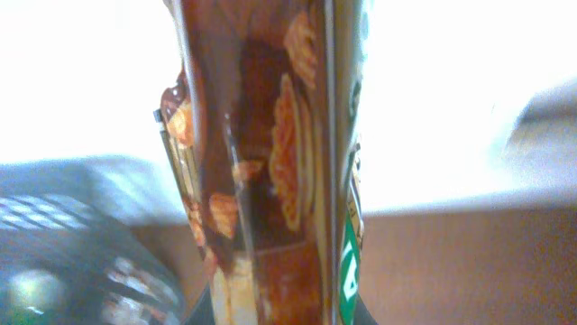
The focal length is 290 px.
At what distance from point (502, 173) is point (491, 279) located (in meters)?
0.159

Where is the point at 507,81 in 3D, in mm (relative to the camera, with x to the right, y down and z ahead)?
(213, -77, 279)

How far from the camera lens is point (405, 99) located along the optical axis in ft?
0.996

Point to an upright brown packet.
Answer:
(270, 181)

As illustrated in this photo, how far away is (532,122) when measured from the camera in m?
0.311

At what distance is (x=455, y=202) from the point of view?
47.2cm

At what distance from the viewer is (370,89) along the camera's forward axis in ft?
0.969

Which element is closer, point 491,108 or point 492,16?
point 492,16

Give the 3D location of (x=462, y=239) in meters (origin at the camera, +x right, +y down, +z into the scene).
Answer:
(0.283, 0.125, 0.467)

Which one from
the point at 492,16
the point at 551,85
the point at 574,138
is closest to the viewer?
the point at 492,16

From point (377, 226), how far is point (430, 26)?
34.5cm

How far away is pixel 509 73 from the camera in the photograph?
0.272m

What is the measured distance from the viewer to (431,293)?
0.427 m

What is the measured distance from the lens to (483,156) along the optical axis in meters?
0.366

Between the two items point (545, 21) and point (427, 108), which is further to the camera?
point (427, 108)

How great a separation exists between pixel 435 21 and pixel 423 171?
22.0 centimetres

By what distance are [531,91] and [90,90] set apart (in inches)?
17.37

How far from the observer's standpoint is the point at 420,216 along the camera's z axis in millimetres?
500
